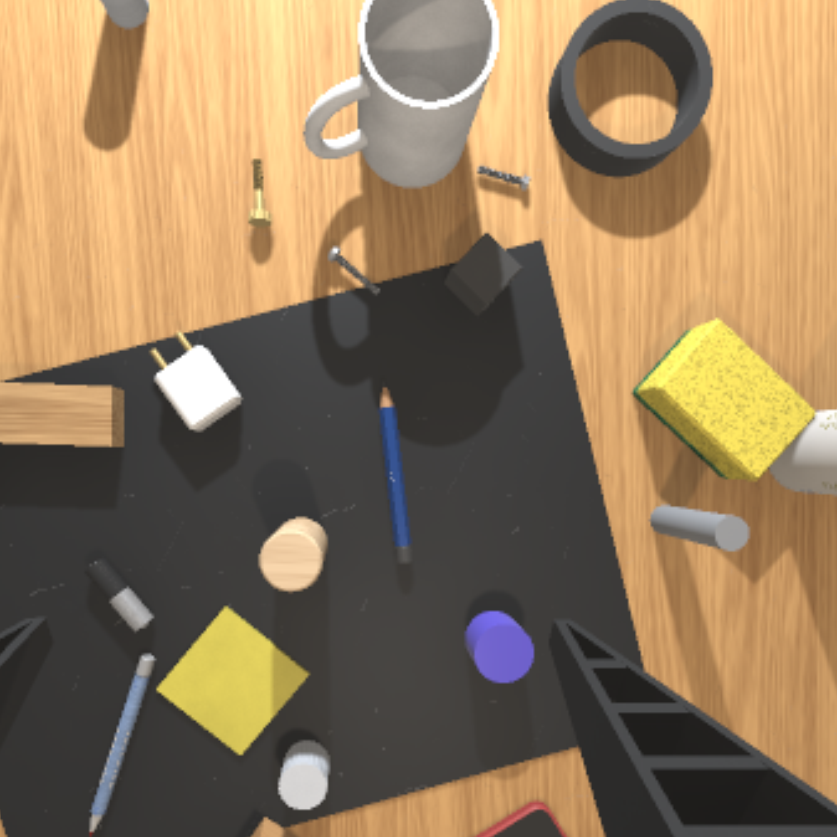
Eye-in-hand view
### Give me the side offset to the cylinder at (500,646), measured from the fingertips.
3.7 inches right

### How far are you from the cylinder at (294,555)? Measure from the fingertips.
8.8 inches

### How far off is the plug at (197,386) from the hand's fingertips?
11.4 inches

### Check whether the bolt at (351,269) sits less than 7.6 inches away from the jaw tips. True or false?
false

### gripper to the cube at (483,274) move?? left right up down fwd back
3.2 inches right, 0.4 inches up, 11.5 inches forward

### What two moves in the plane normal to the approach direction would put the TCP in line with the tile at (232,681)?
3.1 inches left, 9.0 inches down

